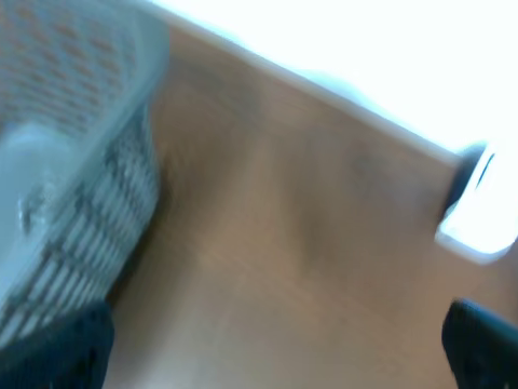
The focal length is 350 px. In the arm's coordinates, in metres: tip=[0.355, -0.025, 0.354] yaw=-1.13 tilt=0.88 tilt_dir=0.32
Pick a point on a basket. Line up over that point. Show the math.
Basket: pixel (17, 64)
Going straight down, the gripper lands at: (228, 343)
Error right in the picture: about -0.253 m
Error up in the picture: about 0.275 m
Picture right, in the arm's axes = (cos(yaw), sin(yaw)) = (cos(-1.13), sin(-1.13)) = (0.427, -0.904)
Picture up, in the arm's axes = (-sin(yaw), cos(yaw)) = (0.904, 0.427)
Move = error right * picture right + error up * picture up = -0.253 * (0.427, -0.904) + 0.275 * (0.904, 0.427) = (0.141, 0.346) m
New position = tip + move = (0.355, -0.025) + (0.141, 0.346) = (0.496, 0.321) m
Length of the move = sqrt(0.141^2 + 0.346^2) = 0.374 m
Lined up to begin with (within 0.02 m)? 0.374 >= 0.02, so no
